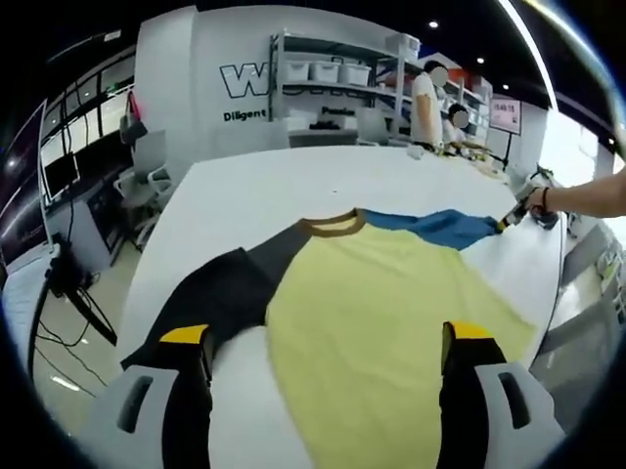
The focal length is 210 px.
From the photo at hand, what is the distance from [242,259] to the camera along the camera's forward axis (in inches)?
11.90

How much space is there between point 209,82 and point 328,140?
1726mm

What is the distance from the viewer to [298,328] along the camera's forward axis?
8.80 inches

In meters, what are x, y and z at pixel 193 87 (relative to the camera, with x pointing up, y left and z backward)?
(1.686, 1.427, -1.604)

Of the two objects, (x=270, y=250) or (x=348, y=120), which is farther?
(x=348, y=120)

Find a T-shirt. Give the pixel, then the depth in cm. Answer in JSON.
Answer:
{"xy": [381, 313], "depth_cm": 24.2}

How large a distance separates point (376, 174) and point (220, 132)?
0.808 m

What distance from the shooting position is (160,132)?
52.29 inches

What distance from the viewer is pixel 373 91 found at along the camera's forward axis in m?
1.905

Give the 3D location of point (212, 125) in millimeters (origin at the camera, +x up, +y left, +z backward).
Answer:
(1316, 1268, -2027)

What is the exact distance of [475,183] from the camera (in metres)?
0.777

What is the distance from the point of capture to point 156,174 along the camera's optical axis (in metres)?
1.316

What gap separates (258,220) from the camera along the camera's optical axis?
0.424 metres

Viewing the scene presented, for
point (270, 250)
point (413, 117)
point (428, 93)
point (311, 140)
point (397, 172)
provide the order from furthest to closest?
point (311, 140)
point (413, 117)
point (428, 93)
point (397, 172)
point (270, 250)

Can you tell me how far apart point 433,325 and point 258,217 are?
382 millimetres

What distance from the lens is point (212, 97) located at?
72.23 inches

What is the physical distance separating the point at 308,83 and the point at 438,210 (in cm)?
191.2

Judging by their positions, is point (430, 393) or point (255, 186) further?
point (255, 186)
